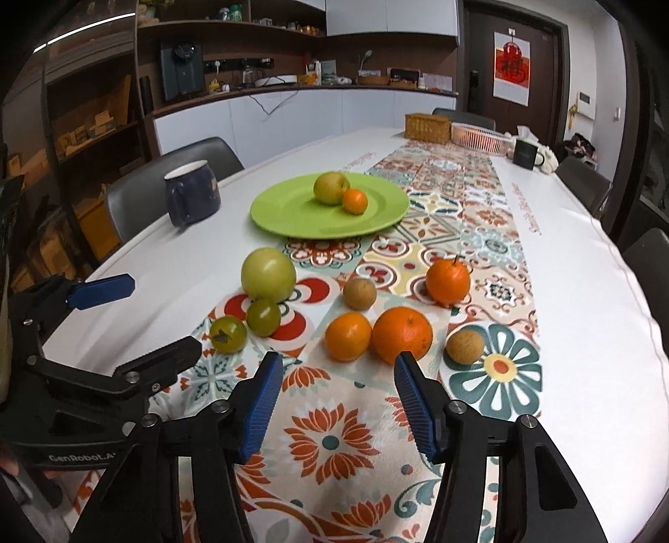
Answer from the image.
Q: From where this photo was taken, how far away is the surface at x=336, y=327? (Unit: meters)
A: 0.171 meters
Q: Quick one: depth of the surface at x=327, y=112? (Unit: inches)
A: 61.1 inches
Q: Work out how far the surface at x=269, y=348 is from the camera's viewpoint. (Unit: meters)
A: 0.189 meters
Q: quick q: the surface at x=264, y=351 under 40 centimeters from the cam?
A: yes
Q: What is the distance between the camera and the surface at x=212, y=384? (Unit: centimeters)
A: 16.4 centimeters
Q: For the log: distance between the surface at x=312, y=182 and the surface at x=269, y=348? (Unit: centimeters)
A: 31.1 centimeters
